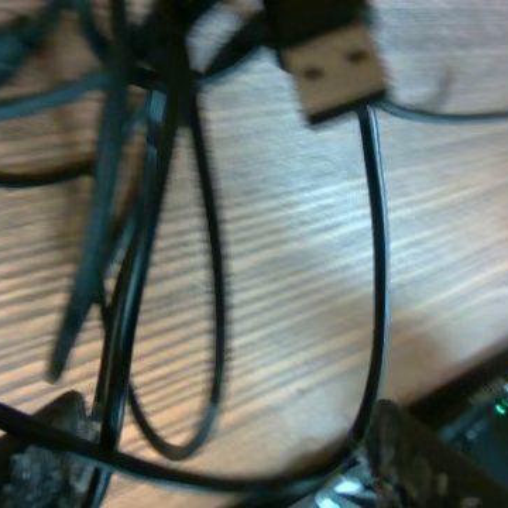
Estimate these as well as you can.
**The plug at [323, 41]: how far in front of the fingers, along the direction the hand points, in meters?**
Approximately 0.014 m

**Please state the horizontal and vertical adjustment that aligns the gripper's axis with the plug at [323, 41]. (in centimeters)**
Right: 1.6 cm and up: 7.1 cm

